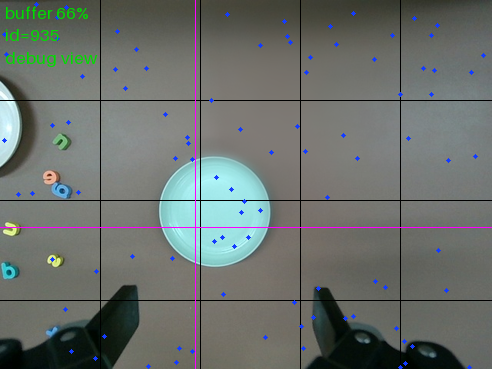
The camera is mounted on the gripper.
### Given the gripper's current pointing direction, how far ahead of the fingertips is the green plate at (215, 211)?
roughly 0.388 m

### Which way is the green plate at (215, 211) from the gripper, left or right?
left

